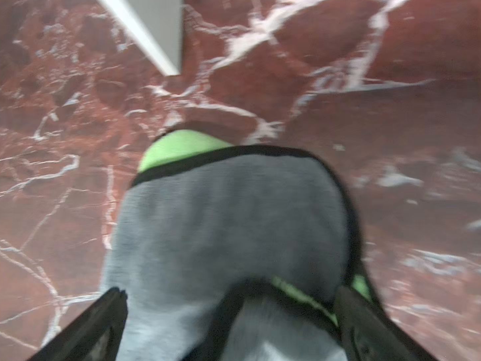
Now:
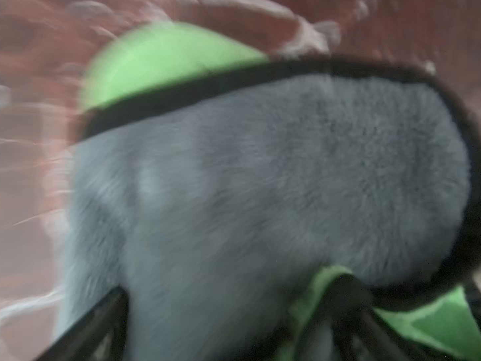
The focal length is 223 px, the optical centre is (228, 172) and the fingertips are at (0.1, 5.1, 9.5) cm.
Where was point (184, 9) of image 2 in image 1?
[192, 114]
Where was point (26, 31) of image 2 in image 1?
[102, 126]
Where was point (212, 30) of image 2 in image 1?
[203, 133]
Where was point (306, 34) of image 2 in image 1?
[263, 129]
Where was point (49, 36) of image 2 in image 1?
[114, 129]
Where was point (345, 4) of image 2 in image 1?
[285, 111]
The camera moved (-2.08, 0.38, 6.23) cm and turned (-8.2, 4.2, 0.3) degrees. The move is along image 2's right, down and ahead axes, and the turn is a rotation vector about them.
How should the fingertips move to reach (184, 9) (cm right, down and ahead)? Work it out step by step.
Same point in image 1: (192, 114)
Lens distortion: small
Without the rotation = (192, 114) rotated by (8.2, -4.2, -0.3) degrees = (172, 77)
Parallax in y = 77 − 9 = 68 px
Pixels from centre = 77 − 172 = -95 px
Depth = (focal length × move down − pixels from centre × move ahead) ÷ parallax = (223 × 0.38 − (-95) × 6.23) ÷ 68 = (84.74 − (-591.85)) ÷ 68 = 676.59 ÷ 68 = 9.9 cm
Right of the camera ≈ -2.0 cm
Down from the camera ≈ -6.8 cm
Offset = (right, down, depth) − fingertips = (-2.0, -6.8, 9.9) − (0.1, 5.1, 9.5) = (-2.1, -11.9, 0.4) cm
If I closed now, would that point be between the fingertips? no
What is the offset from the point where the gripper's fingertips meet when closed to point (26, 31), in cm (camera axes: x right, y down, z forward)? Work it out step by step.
Same point in image 1: (102, 126)
Lens distortion: small
Without the rotation = (102, 126) rotated by (8.2, -4.2, -0.3) degrees = (73, 89)
Parallax in y = 89 − 31 = 58 px
Pixels from centre = 89 − 172 = -83 px
Depth = (focal length × move down − pixels from centre × move ahead) ÷ parallax = (223 × 0.38 − (-83) × 6.23) ÷ 58 = (84.74 − (-517.09)) ÷ 58 = 601.83 ÷ 58 = 10.4 cm
Right of the camera ≈ -9.5 cm
Down from the camera ≈ -6.1 cm
Offset = (right, down, depth) − fingertips = (-9.5, -6.1, 10.4) − (0.1, 5.1, 9.5) = (-9.6, -11.2, 0.9) cm
If I closed now, would that point be between the fingertips? no
